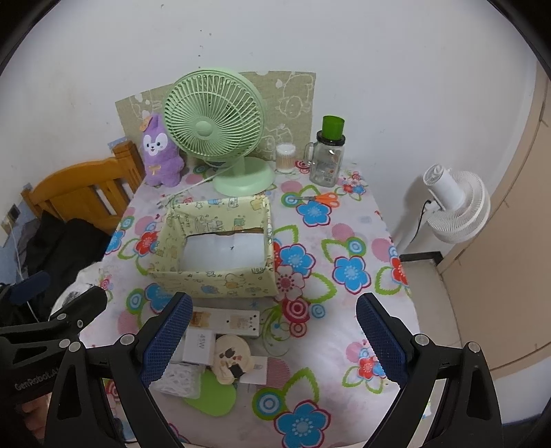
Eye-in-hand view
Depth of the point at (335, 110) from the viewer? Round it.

20 inches

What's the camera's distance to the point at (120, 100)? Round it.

16 inches

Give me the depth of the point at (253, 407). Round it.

10 inches

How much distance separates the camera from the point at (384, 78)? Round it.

16 inches

